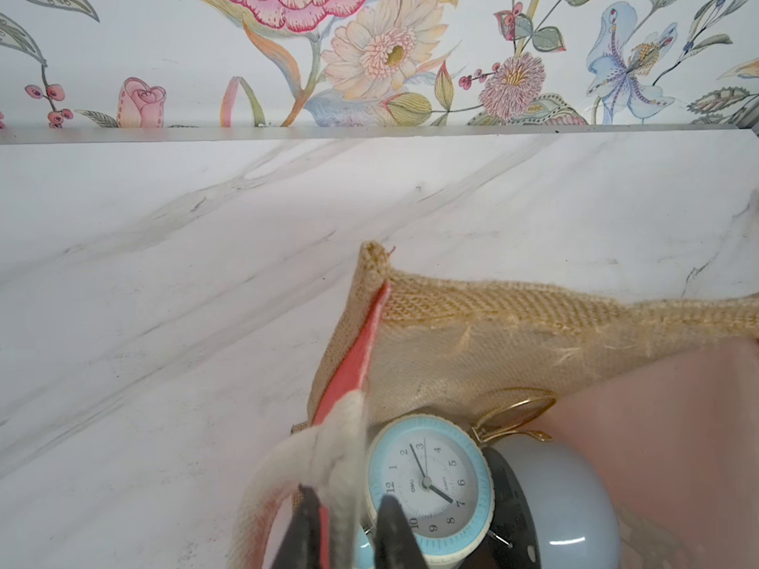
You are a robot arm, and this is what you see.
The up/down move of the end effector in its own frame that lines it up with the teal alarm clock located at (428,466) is 12 cm down.
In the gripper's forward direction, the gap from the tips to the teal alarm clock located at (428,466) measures 12 cm.
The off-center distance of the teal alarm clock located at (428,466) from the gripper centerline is 5 cm right.
